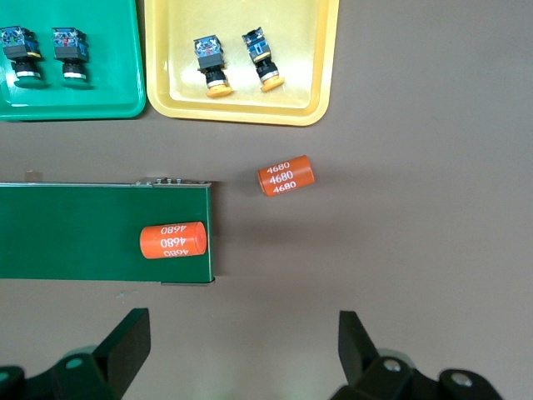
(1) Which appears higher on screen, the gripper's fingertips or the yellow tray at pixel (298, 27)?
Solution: the yellow tray at pixel (298, 27)
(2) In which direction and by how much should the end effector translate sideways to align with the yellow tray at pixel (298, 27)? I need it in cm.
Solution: 5.7 cm right
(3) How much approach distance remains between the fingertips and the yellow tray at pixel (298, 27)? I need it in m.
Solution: about 0.337 m
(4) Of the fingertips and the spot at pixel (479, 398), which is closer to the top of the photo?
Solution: the fingertips
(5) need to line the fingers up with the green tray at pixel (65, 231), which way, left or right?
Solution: left
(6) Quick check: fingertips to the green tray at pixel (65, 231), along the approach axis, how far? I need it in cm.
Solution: about 32.0 cm
